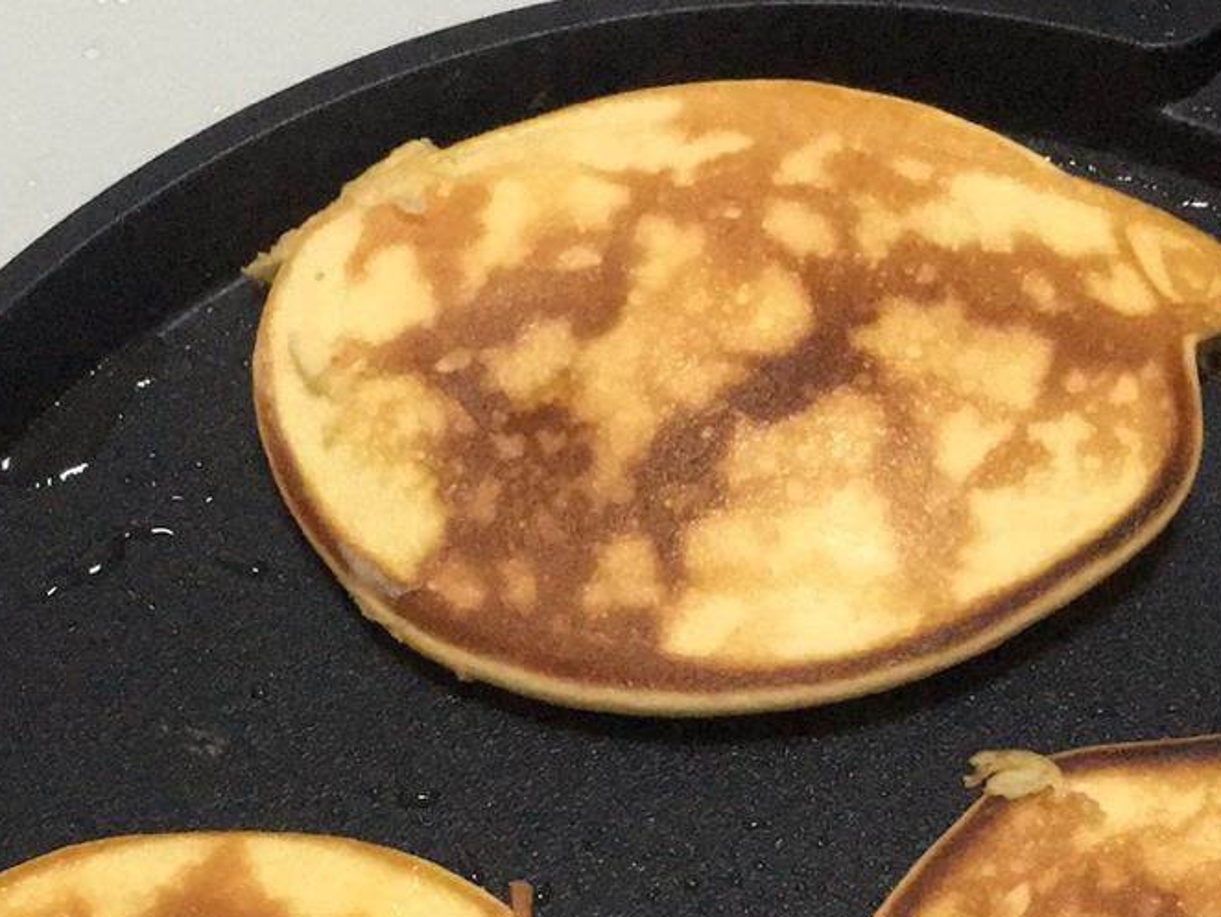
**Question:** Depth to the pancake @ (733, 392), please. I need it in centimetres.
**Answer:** 41.2 centimetres

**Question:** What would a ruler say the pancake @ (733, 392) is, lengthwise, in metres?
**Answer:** 0.117 metres

